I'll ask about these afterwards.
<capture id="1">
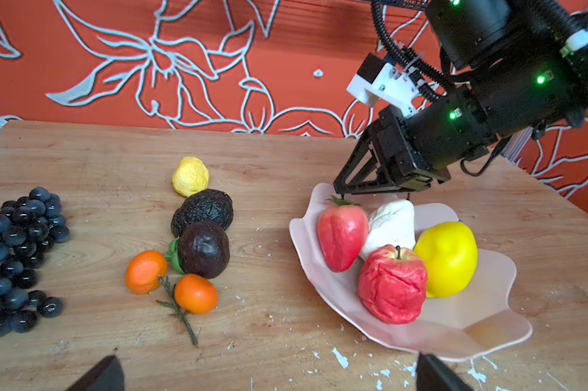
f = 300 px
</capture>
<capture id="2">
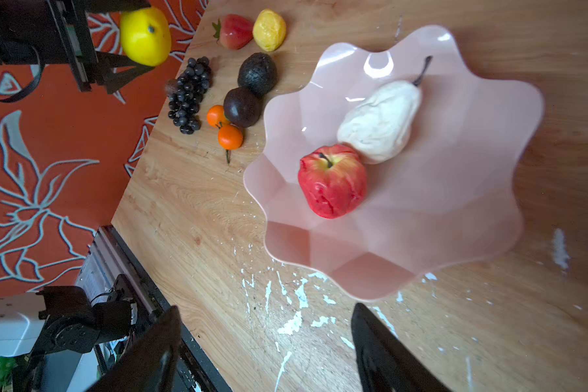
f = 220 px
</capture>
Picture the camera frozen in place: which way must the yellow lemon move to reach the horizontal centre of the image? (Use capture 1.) right
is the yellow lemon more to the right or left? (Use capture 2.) left
